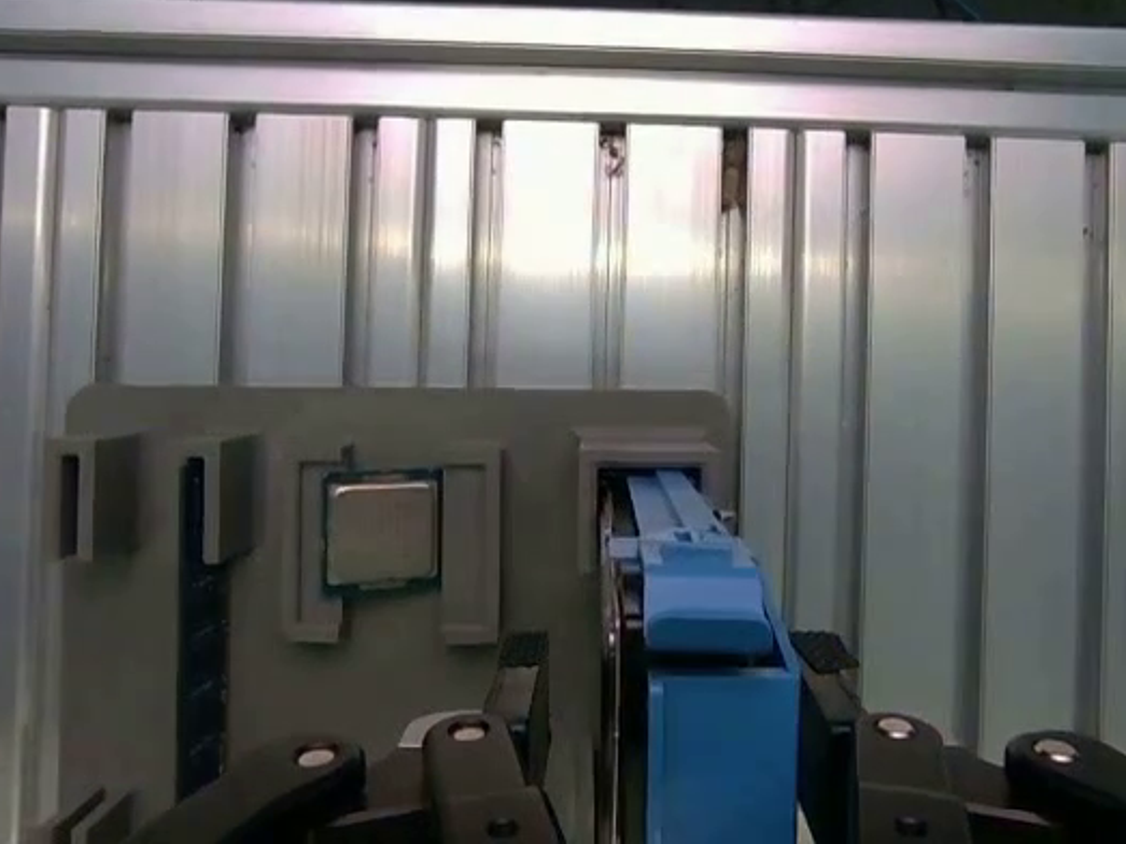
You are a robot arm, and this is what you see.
What's the z-distance of the small silver chip at x=382, y=522 from the camera?
Answer:
25.5 cm
How wide is the small silver chip at x=382, y=522 from the gripper's point of view?
Answer:
3.3 cm
